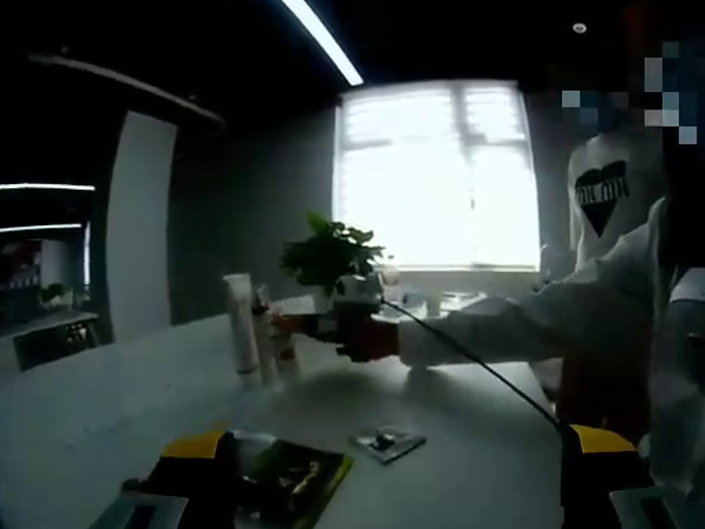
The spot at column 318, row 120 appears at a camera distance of 2.5 m.
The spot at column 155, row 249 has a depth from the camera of 2.5 m.
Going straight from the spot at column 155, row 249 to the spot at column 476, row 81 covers 3.4 m.
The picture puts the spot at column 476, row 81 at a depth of 2.1 m.
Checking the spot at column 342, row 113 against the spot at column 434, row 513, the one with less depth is the spot at column 434, row 513.
